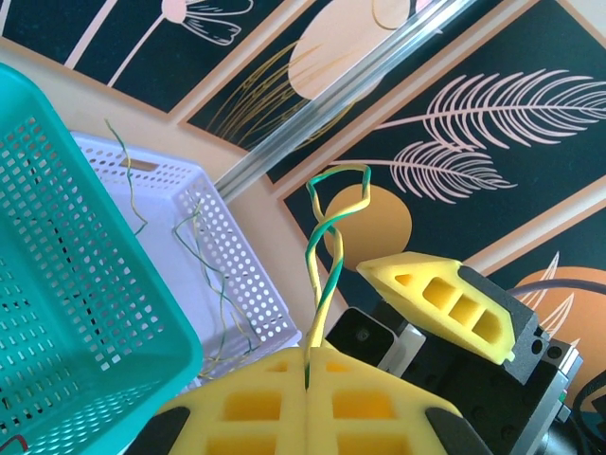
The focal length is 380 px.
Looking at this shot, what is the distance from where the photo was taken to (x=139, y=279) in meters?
0.35

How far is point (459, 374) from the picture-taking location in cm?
17.8

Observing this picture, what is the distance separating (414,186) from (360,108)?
19.6 centimetres

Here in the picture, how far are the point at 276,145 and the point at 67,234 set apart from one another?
1.686 ft

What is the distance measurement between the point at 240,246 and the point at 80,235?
27.8 centimetres

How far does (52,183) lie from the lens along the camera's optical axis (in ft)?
1.20

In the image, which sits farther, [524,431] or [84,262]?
[84,262]

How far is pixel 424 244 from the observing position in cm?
70.7

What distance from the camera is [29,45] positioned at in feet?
1.27

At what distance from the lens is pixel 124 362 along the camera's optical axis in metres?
0.35

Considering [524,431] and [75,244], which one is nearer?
[524,431]

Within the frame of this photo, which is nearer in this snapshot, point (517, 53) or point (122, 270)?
point (122, 270)

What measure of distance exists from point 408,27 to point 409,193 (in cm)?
31.3

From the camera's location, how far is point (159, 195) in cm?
62.3

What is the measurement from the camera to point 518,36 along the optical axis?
2.150 feet

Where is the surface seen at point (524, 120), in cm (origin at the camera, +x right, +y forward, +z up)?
(38.9, 64.8, 19.0)

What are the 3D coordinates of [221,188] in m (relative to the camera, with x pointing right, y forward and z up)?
(-0.183, 0.855, 0.095)

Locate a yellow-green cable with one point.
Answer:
(324,248)

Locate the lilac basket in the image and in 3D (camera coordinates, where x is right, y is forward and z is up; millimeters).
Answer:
(238,275), at (-103, 611, -74)
